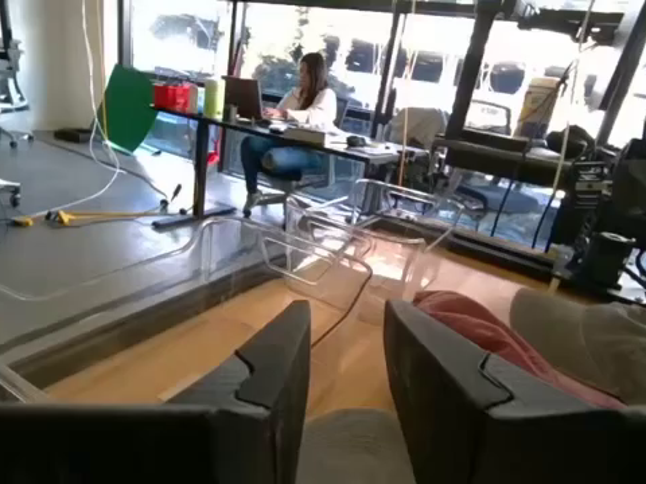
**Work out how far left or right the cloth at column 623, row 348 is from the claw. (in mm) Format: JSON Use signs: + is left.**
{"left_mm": -271}

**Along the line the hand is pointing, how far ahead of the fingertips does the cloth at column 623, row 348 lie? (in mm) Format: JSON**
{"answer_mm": 237}

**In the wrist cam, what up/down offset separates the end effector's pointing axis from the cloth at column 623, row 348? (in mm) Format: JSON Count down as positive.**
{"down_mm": 163}

